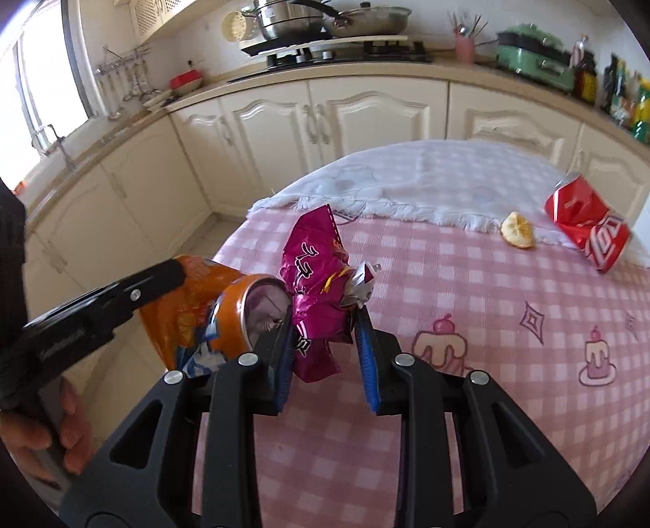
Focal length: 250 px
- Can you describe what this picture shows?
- A black gripper holds a shiny wrapper over a table with a pink checked cloth, with more litter nearby and a kitchen with cream cabinets behind.
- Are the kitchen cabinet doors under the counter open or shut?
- The cabinet doors under the counter are shut.
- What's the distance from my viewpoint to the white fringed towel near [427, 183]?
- approximately 24.2 centimeters
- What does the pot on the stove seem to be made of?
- Shiny metal
